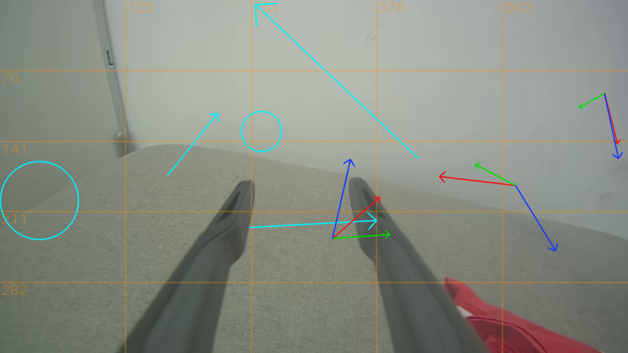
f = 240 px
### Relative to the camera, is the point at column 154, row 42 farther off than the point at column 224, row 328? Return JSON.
{"value": true}

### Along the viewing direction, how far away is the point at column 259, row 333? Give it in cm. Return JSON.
{"value_cm": 20.0}

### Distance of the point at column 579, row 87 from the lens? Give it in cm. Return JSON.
{"value_cm": 51.9}

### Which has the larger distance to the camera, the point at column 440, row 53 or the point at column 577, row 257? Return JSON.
{"value": "point at column 440, row 53"}

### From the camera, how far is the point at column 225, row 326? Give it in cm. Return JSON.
{"value_cm": 19.9}

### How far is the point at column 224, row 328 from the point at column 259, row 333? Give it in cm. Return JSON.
{"value_cm": 2.9}

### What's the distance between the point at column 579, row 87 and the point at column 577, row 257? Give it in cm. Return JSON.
{"value_cm": 41.0}

